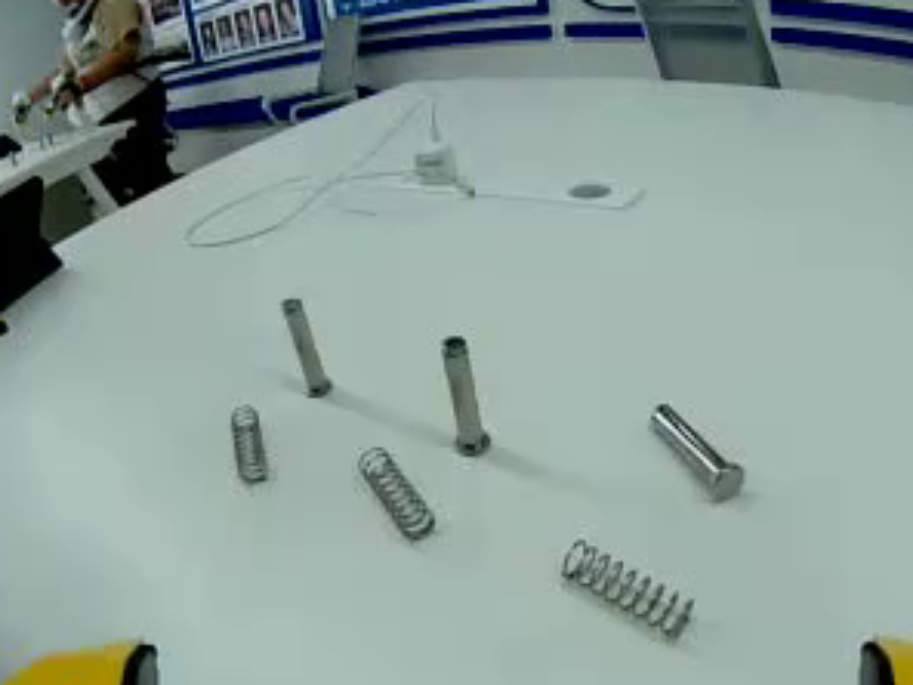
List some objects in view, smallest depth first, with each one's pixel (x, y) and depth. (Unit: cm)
metal spring: [646, 600]; 22.1 cm
metal cylindrical pin: [720, 476]; 25.3 cm
metal spring: [384, 476]; 29.0 cm
metal cylindrical pin: [473, 439]; 30.2 cm
metal spring: [248, 442]; 31.9 cm
white power strip: [587, 192]; 58.7 cm
gray mesh chair: [337, 66]; 261.0 cm

